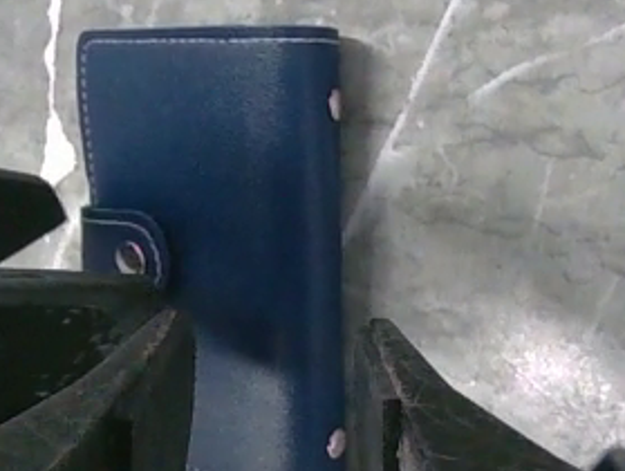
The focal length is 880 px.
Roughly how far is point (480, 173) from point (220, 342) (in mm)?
68

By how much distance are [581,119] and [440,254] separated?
4.0 cm

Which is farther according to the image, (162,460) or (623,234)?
(623,234)

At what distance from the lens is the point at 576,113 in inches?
6.10

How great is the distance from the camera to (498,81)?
0.16 metres

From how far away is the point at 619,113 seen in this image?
0.15 m

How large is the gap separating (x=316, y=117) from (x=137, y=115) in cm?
4.8

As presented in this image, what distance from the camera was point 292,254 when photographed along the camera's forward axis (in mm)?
181

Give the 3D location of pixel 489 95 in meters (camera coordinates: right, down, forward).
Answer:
(0.033, -0.026, 0.165)

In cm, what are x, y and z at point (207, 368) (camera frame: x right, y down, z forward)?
(-2.4, 3.0, 19.9)

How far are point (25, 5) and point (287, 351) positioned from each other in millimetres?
142

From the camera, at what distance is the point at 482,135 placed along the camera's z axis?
16.8 centimetres

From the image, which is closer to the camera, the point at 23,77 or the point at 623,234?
the point at 623,234

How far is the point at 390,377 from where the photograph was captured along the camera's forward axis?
0.11 metres

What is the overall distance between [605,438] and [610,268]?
3.2 centimetres

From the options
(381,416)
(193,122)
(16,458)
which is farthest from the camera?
(193,122)

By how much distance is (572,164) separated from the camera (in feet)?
0.52

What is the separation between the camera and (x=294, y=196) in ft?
0.59

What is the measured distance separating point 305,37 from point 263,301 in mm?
55

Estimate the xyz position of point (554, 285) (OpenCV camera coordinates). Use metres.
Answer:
(0.044, 0.009, 0.162)

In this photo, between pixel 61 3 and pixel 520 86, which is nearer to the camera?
pixel 520 86

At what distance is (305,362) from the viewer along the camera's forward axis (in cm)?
18.4

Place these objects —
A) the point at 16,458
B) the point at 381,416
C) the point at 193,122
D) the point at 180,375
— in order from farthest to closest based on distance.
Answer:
the point at 193,122
the point at 180,375
the point at 381,416
the point at 16,458
